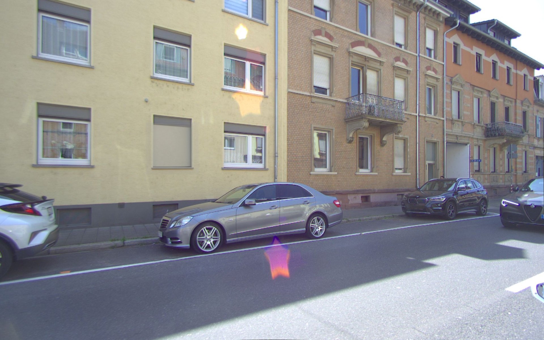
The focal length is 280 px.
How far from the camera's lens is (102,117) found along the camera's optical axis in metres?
8.23

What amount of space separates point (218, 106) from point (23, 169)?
5.71 m

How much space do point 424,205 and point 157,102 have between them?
33.8 feet

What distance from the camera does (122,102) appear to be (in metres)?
8.45

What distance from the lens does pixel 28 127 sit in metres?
7.35

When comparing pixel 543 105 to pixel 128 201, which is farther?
pixel 543 105

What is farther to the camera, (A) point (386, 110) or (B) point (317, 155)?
(B) point (317, 155)

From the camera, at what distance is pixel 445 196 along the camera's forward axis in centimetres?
1061

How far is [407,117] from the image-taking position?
1565 centimetres

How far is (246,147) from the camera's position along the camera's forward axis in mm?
10810

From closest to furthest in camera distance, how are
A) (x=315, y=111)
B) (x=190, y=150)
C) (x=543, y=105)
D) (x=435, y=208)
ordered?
(x=190, y=150)
(x=435, y=208)
(x=315, y=111)
(x=543, y=105)

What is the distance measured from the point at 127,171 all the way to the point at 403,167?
539 inches

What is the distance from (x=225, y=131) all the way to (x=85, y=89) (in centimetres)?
435

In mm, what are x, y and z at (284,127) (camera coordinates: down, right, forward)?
(-1768, 418, 11465)

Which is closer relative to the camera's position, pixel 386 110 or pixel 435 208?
pixel 435 208

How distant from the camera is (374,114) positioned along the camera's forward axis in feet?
41.2

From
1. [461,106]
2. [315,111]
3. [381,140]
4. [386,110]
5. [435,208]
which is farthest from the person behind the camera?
[461,106]

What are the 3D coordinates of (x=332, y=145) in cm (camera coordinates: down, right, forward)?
(-117, 267, 1277)

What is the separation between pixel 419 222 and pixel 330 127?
542 cm

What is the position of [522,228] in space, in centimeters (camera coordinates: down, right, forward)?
(157, 717, 805)

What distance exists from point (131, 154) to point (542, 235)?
1155 cm

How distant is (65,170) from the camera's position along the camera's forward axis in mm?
7755

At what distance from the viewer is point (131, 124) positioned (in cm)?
858
